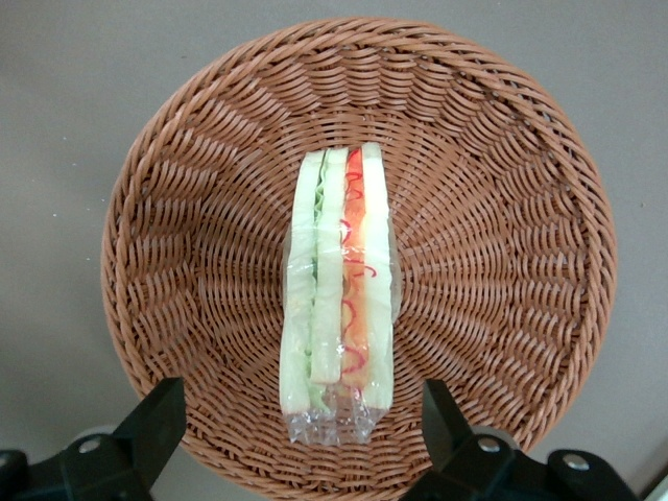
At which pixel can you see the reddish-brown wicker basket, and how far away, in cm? (500,239), 27 centimetres
